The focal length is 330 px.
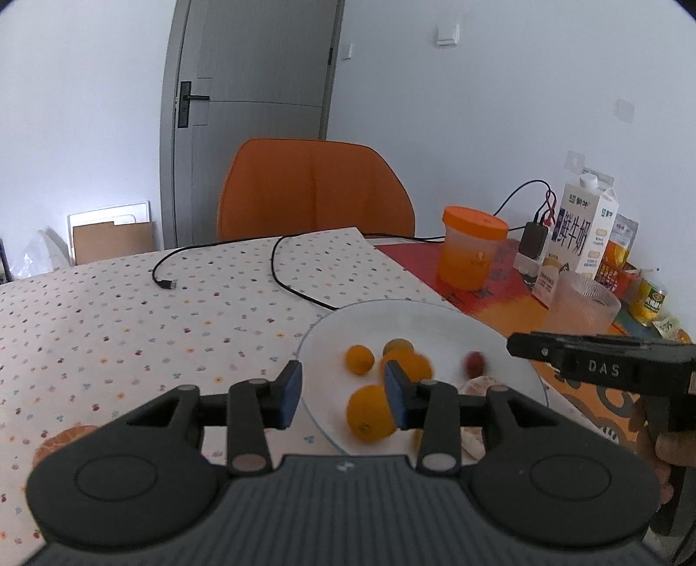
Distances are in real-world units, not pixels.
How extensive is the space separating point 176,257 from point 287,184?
0.346 metres

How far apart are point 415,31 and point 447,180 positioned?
2.099ft

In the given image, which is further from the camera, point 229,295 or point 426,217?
point 426,217

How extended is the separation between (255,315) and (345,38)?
166.9 cm

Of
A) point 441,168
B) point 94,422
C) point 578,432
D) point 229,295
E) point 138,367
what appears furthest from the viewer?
point 441,168

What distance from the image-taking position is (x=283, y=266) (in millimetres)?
439

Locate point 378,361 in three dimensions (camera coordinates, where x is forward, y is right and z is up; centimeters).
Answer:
(28.3, 2.8, -6.2)

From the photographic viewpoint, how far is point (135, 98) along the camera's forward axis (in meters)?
1.066

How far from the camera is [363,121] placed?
1.339 metres

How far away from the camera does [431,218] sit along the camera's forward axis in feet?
3.623

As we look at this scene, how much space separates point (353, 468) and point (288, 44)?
179.8 centimetres

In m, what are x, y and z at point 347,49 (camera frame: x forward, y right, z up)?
(1.319, 0.007, 1.235)

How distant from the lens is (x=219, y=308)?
0.333 m

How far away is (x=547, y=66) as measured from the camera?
58.2 cm

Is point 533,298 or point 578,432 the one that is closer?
point 578,432

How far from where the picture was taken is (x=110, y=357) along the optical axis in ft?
0.777

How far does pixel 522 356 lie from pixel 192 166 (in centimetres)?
160.0

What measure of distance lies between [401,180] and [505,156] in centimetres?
47.6

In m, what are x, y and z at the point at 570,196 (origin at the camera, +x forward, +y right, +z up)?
(0.386, 0.337, 0.143)

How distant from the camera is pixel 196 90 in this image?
119.0cm

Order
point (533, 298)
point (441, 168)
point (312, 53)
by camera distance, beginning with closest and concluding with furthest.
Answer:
point (533, 298)
point (441, 168)
point (312, 53)

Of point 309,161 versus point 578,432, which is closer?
point 578,432

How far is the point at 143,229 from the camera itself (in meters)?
1.341
